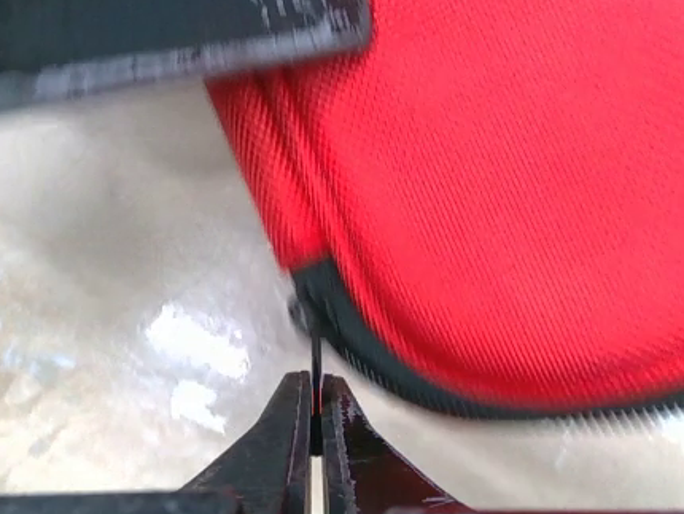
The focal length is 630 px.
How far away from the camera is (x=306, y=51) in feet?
0.375

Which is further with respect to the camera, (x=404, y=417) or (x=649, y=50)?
(x=404, y=417)

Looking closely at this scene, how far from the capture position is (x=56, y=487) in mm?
213

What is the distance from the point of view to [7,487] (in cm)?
21.5

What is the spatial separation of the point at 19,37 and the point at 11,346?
167 millimetres

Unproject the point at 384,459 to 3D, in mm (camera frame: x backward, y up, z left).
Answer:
(-91, -30, -6)

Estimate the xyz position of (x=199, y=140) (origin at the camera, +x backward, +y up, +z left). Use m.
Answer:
(-0.214, 0.039, 0.048)

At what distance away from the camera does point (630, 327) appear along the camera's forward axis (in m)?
0.111

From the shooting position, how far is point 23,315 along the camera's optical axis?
217 millimetres

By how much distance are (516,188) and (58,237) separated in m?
0.166

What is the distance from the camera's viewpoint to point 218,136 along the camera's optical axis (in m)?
0.213

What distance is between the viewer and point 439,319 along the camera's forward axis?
0.405ft

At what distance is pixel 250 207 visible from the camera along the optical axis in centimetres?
21.1

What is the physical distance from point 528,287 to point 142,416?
149mm

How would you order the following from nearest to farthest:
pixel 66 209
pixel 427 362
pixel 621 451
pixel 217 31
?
pixel 217 31
pixel 427 362
pixel 621 451
pixel 66 209

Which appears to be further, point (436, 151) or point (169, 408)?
point (169, 408)

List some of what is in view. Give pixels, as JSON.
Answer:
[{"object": "thin dark strand", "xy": [315, 350]}]

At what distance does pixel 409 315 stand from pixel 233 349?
3.93 inches
